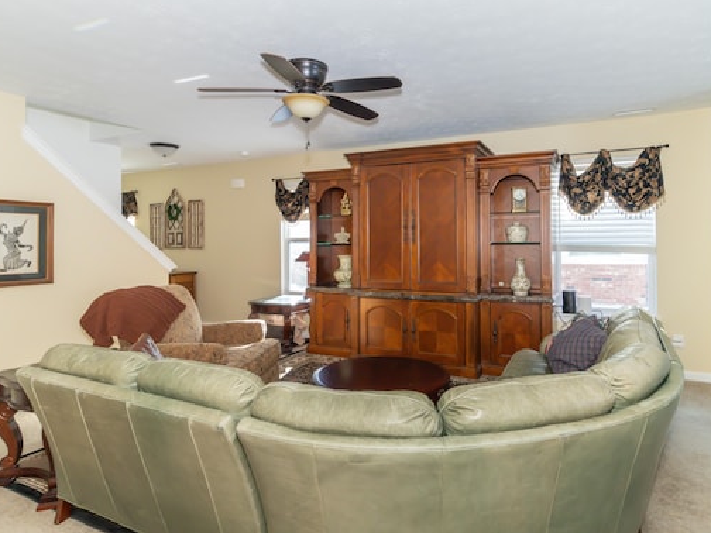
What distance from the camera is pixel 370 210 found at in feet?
16.8

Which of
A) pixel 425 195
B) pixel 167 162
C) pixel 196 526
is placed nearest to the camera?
pixel 196 526

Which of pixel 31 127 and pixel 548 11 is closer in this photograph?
pixel 548 11

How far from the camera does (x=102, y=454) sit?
192cm

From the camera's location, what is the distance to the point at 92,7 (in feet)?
7.78

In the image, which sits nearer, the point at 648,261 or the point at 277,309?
the point at 648,261

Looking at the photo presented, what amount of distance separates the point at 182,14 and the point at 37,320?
115 inches

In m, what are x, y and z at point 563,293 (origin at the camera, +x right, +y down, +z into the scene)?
(2.03, 0.27, 4.64)

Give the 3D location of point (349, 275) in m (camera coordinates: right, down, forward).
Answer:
(-0.08, 0.11, 5.49)

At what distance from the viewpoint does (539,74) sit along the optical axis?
342 cm

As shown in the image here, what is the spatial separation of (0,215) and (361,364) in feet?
10.1

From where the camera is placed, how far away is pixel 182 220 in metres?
7.23

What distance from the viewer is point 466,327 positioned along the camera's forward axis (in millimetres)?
4647

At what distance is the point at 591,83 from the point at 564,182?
1.39m

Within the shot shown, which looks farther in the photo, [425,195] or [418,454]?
[425,195]

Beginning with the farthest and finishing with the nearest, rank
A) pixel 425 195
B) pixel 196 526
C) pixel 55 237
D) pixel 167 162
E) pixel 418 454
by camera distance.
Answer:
1. pixel 167 162
2. pixel 425 195
3. pixel 55 237
4. pixel 196 526
5. pixel 418 454

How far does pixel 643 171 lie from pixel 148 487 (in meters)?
4.82

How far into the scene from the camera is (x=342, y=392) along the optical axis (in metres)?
1.51

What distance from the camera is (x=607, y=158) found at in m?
4.68

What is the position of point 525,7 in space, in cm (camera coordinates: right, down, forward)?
(87, -134, 247)

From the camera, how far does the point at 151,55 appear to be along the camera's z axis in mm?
2984

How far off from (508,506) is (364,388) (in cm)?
157

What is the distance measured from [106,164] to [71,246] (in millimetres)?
1193
